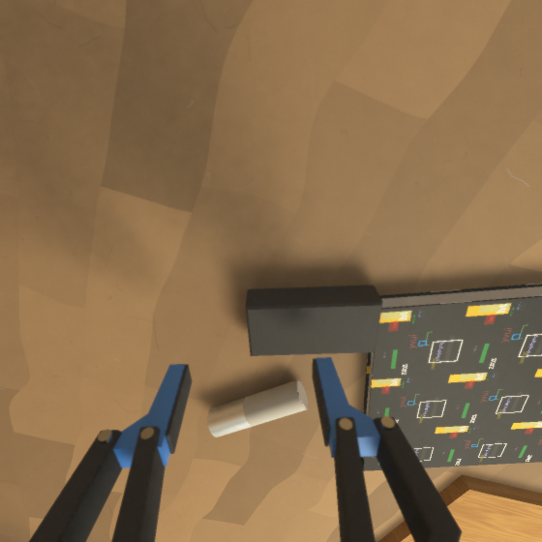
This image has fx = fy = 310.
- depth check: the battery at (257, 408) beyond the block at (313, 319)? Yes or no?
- yes
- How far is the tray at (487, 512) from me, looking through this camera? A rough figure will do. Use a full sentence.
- The tray at (487, 512) sits 29 centimetres from the camera.
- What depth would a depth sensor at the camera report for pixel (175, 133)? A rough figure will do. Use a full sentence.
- The camera is separated from pixel (175, 133) by 13 centimetres.
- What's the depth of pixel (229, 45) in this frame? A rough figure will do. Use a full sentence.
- The estimated depth of pixel (229, 45) from the camera is 12 centimetres.
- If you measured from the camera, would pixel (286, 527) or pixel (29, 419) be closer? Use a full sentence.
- Checking pixel (286, 527) against pixel (29, 419), the one with less depth is pixel (29, 419).
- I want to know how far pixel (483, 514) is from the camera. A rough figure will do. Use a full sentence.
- The z-distance from the camera to pixel (483, 514) is 29 centimetres.
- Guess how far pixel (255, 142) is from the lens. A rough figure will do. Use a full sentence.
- The camera sees pixel (255, 142) at a depth of 13 centimetres.
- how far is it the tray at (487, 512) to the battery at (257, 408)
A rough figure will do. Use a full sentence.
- The segment joining the tray at (487, 512) and the battery at (257, 408) has a length of 26 centimetres.
